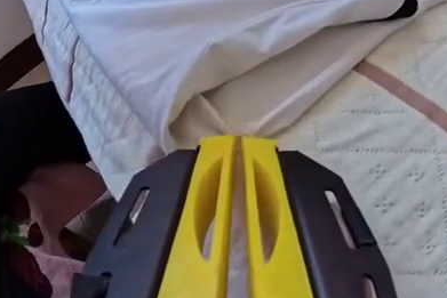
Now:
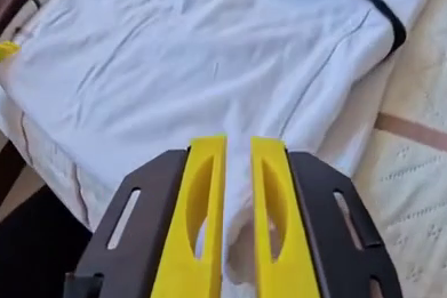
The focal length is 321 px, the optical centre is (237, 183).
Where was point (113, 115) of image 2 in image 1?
[130, 2]
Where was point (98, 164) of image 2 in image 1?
[99, 37]
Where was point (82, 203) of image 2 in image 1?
[70, 78]
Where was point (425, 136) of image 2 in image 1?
[401, 90]
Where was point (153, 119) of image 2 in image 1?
[162, 11]
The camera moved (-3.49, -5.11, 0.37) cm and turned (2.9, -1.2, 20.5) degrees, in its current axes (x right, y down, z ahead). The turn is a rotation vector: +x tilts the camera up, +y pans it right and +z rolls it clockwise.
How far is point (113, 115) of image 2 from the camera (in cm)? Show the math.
Same point in image 1: (130, 2)
Lens distortion: too large to triangulate
Depth ~ 27.2 cm
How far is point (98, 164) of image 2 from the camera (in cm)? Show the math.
Same point in image 1: (99, 37)
Lens distortion: too large to triangulate
Depth ~ 25.9 cm
